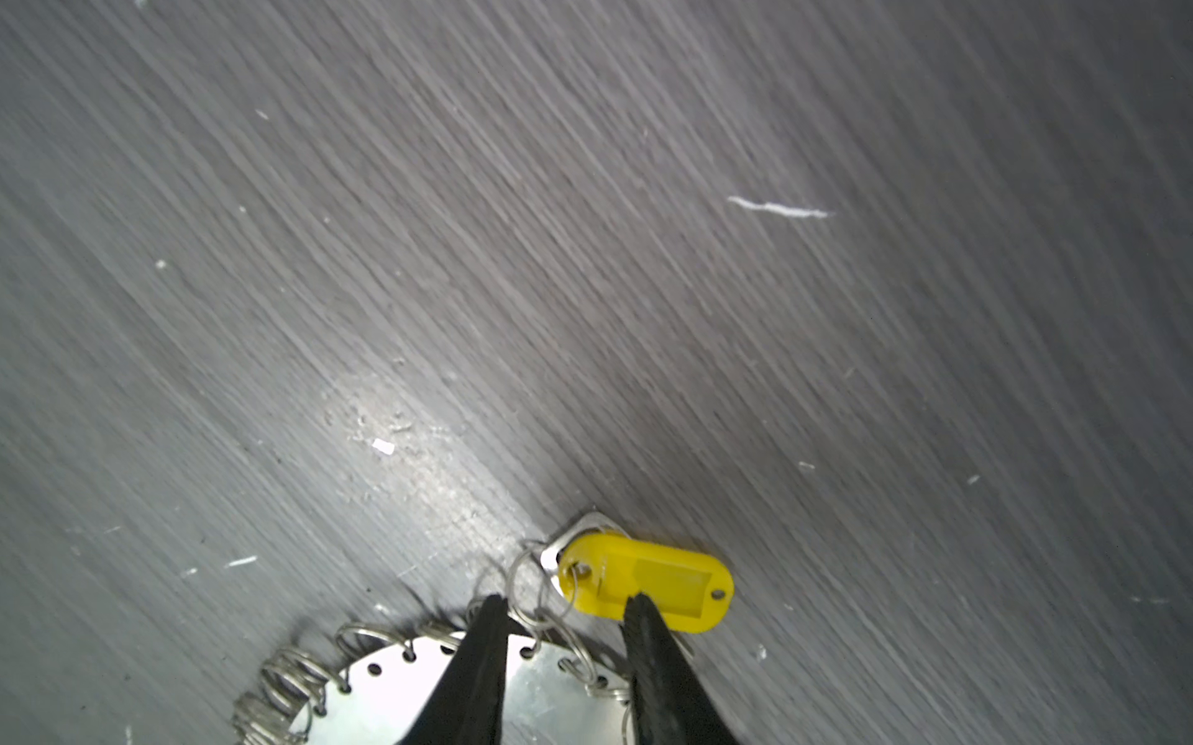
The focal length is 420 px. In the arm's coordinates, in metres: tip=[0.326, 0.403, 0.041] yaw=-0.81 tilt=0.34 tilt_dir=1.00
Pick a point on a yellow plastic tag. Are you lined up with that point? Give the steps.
Yellow plastic tag: pixel (619, 567)
Going straight down, the gripper lands at: (571, 561)
Gap right in the image ≈ 0.013 m
Gap up in the image ≈ -0.001 m
Image right, in the arm's axes = (cos(yaw), sin(yaw)) = (cos(-0.81), sin(-0.81)) = (0.689, -0.724)
Image up, in the arm's axes = (-sin(yaw), cos(yaw)) = (0.724, 0.689)
Move = gap right · image right + gap up · image up = 0.013 · (0.689, -0.724) + (-0.001) · (0.724, 0.689) = (0.008, -0.010) m
New position = tip + move = (0.326, 0.403) + (0.008, -0.010) = (0.334, 0.393) m
Length of the move = √(0.008² + (-0.010)²) = 0.013 m
Lined up (within 0.02 m)? 0.013 < 0.02, so yes
